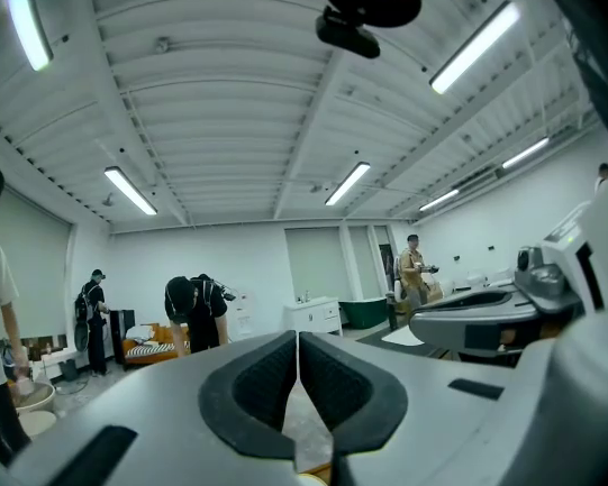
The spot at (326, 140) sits 200 cm from the camera.
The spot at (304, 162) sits 233 cm from the camera.
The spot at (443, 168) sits 285 cm from the camera.
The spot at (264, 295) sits 324 cm from the camera.
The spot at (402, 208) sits 439 cm from the camera.
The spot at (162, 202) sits 240 cm from the camera.
